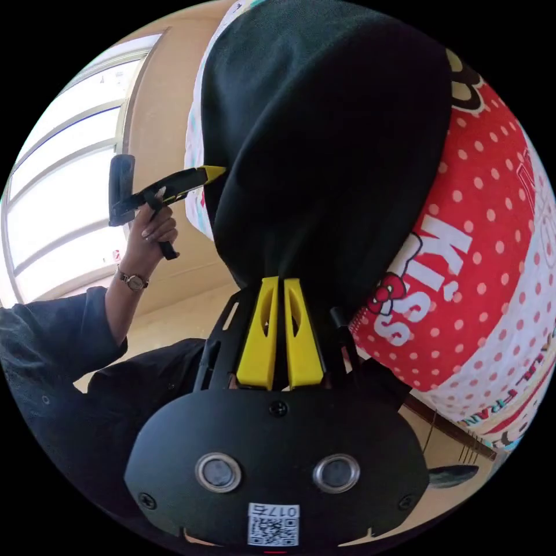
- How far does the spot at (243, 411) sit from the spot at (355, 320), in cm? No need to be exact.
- 12 cm
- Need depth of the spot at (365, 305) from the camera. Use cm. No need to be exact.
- 12 cm
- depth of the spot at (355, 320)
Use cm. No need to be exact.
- 13 cm
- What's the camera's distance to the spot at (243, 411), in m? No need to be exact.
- 0.04 m
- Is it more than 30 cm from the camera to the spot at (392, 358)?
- no
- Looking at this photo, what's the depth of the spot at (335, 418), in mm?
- 40 mm
